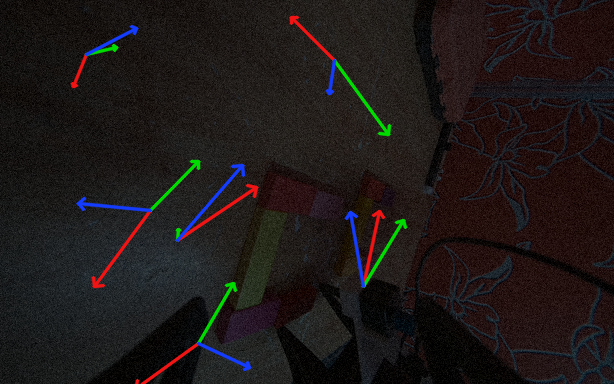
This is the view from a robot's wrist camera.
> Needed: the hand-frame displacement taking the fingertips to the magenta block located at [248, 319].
left: 5.9 centimetres; down: 11.0 centimetres; forward: 6.7 centimetres
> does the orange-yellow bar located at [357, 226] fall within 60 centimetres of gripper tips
yes
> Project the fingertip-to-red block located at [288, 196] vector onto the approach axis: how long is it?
11.7 centimetres
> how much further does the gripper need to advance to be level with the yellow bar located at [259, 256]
8.7 centimetres
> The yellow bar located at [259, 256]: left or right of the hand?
left
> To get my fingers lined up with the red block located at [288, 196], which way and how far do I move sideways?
left: 2.1 centimetres
